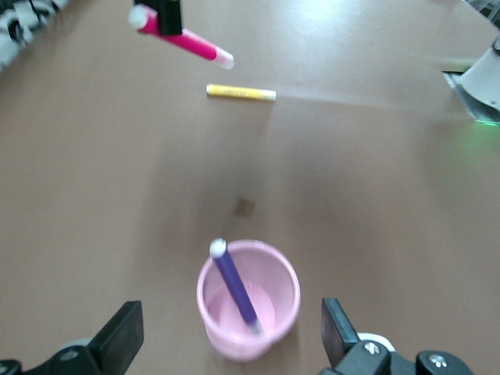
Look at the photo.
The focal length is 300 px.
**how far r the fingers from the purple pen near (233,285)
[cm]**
About 10.8 cm

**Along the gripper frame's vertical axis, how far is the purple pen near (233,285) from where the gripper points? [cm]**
Down by 3.1 cm

